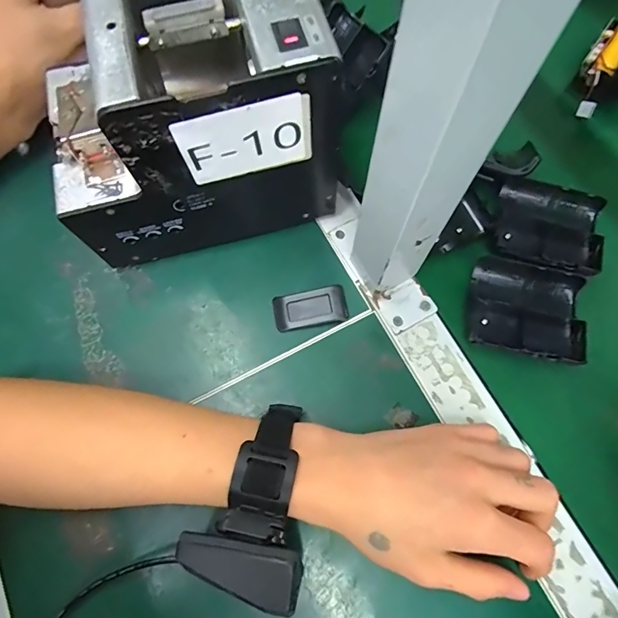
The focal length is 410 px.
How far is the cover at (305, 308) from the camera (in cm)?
31.4
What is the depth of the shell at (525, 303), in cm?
30.7
